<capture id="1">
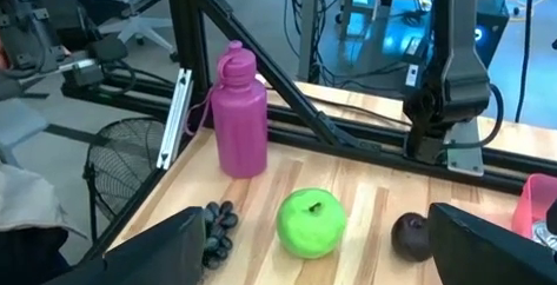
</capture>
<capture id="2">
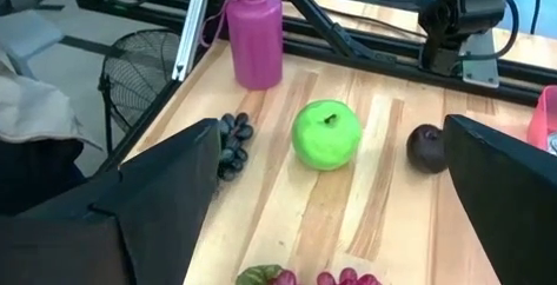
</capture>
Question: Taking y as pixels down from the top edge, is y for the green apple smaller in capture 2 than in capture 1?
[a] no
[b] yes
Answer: b

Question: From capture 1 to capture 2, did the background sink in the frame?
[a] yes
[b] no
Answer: b

